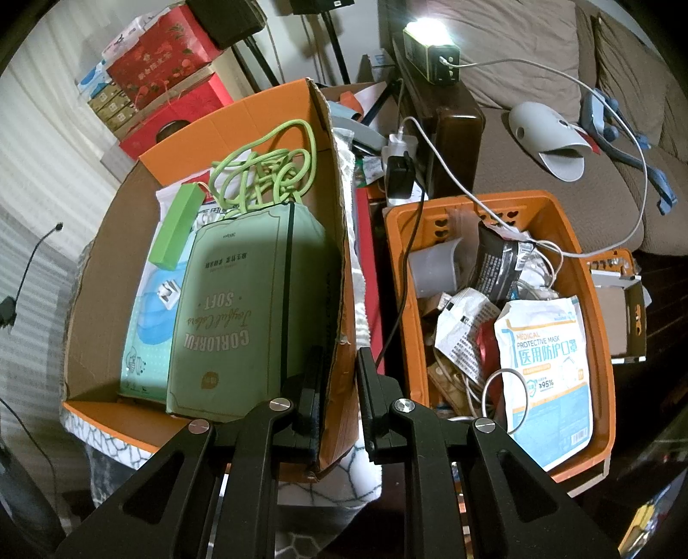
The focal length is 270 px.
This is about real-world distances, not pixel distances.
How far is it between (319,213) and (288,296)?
13.4 cm

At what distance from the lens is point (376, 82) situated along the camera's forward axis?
22.24 inches

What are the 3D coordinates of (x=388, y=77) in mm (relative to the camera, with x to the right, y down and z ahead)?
(149, -605, 580)

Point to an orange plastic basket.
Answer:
(598, 326)

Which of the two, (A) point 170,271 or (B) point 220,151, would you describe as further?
(B) point 220,151

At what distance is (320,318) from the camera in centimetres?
12.9

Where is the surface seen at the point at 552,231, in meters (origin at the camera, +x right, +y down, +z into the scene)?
(0.282, -0.072, 0.256)

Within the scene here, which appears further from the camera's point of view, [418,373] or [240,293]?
[418,373]

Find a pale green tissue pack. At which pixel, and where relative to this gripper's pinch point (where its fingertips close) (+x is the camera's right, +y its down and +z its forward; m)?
(240, 310), offset (-0.048, -0.025, -0.007)

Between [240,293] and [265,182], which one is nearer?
[240,293]

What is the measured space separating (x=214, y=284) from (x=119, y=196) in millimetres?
229

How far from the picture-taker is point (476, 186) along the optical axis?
0.416 meters

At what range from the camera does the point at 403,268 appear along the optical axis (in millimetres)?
271

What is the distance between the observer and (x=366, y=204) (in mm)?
411

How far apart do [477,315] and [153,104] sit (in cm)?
86.9

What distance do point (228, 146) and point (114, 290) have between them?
20.3 centimetres

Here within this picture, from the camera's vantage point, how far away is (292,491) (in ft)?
0.482

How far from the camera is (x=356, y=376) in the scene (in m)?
0.101

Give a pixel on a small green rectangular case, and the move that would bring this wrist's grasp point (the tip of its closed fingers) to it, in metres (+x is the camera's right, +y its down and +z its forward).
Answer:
[178, 225], offset (-0.161, -0.098, 0.100)

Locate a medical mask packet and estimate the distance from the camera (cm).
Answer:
[545, 370], 18.2 cm

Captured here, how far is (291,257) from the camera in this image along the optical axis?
0.131 metres

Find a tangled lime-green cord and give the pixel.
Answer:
(261, 172)
